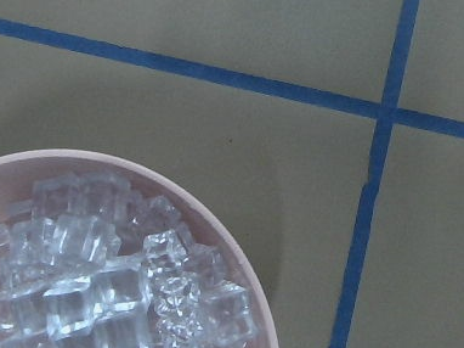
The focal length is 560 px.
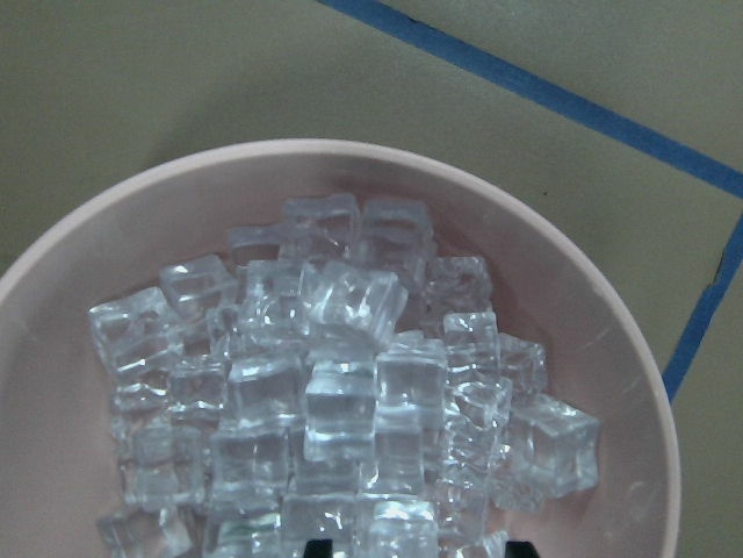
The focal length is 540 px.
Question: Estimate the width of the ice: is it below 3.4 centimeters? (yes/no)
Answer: Yes

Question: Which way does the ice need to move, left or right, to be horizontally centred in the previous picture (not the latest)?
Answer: Right

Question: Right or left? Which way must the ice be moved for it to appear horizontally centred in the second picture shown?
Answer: Right

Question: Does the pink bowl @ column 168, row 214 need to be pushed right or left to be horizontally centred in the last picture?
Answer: Right

